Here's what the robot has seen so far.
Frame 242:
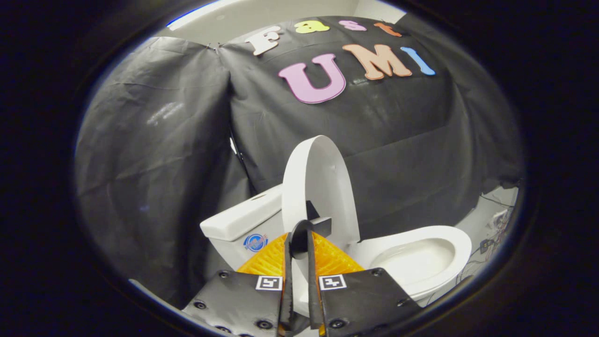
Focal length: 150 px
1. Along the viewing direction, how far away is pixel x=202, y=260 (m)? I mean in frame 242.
0.305 m
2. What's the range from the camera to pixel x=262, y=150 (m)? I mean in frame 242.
0.675 m
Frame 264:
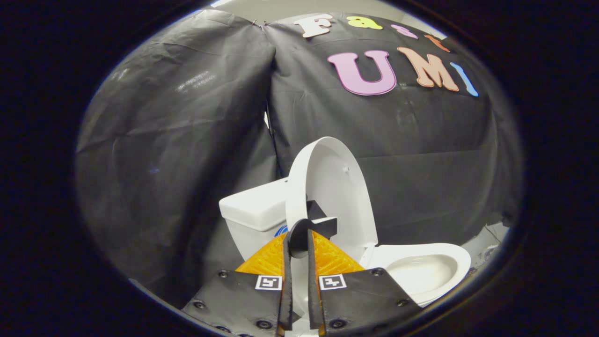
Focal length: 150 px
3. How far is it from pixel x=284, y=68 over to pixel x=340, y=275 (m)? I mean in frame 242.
0.874 m
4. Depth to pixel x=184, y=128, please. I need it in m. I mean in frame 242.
0.385 m
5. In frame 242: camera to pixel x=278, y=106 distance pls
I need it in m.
0.646 m
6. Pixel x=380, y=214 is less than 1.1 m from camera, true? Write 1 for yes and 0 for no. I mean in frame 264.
1
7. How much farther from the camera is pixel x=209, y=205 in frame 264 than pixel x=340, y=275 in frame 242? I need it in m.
0.293 m
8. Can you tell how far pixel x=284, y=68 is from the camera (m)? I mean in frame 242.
0.596 m
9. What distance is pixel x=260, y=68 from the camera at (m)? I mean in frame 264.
0.506 m
